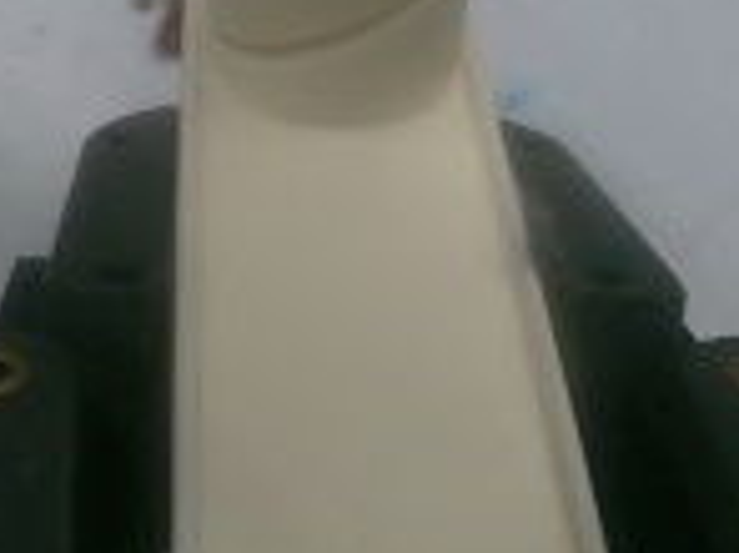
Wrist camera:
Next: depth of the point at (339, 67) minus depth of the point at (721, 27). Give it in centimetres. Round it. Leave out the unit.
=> -16
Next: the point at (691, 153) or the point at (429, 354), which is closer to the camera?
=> point at (429, 354)
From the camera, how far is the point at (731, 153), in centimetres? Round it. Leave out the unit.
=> 24
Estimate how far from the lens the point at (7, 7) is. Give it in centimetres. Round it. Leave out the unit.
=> 22
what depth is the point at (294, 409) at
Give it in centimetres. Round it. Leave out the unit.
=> 8
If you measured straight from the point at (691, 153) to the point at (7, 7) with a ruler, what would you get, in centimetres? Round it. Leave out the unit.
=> 15
